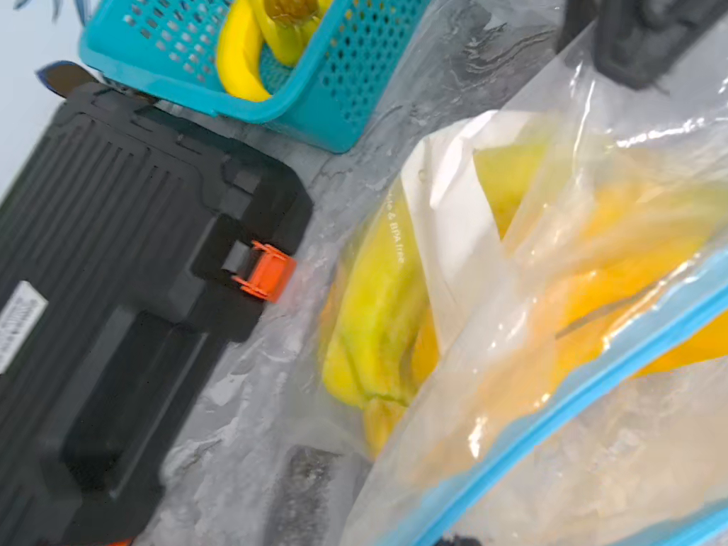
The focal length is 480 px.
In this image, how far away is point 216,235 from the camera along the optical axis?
1.158ft

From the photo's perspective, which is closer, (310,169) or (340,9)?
(340,9)

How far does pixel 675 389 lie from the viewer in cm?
23.8

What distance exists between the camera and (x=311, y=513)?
328 millimetres

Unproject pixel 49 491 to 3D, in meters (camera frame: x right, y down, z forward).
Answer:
(-0.195, 0.132, 0.343)

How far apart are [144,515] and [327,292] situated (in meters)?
0.201

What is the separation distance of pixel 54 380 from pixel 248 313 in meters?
0.133

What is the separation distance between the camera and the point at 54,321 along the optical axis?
1.302ft

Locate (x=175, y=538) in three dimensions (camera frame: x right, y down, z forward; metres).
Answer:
(-0.135, 0.185, 0.377)

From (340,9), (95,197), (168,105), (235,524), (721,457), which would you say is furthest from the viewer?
(168,105)

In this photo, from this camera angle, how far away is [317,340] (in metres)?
0.370

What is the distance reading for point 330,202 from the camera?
0.409m

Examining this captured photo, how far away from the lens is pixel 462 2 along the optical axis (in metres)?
0.410

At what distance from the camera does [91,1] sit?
1.679 ft

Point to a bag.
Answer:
(690,138)

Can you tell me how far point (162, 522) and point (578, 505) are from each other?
1.013 ft

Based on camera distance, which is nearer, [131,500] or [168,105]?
[131,500]

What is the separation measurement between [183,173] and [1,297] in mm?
185
